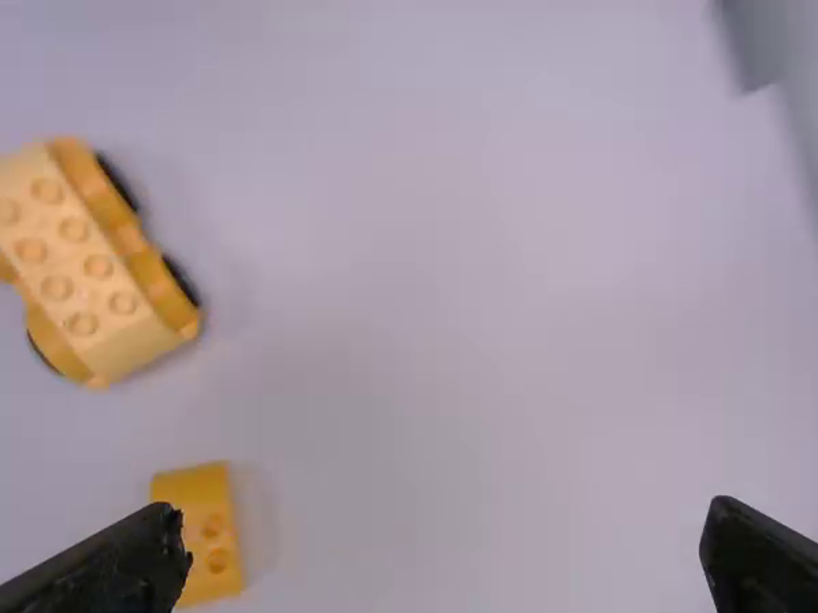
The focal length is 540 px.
gripper lateral delta to the small yellow plastic block @ x=199, y=491	Left by 0.106 m.
remaining TCP advance to the small yellow plastic block @ x=199, y=491	0.108 m.
the curved yellow block @ x=107, y=308 forward distance from tips along the gripper's pointing direction	0.113 m.
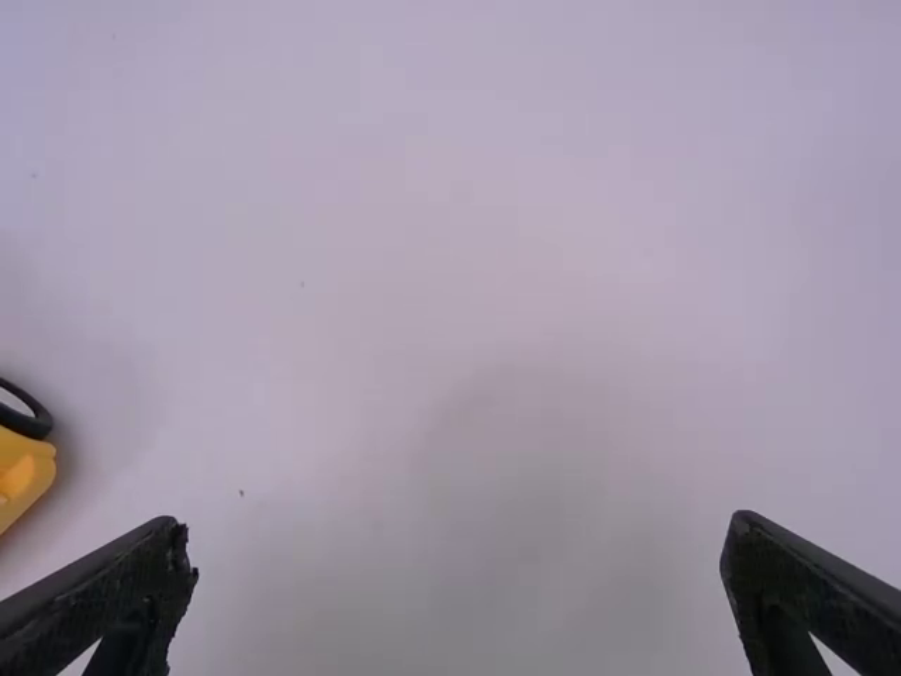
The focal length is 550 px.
gripper lateral delta to the small yellow plastic block @ x=26, y=458	Left by 0.103 m.
remaining TCP advance to the car @ x=26, y=423	0.044 m.
the small yellow plastic block @ x=26, y=458 forward distance from tips along the gripper's pointing direction	0.035 m.
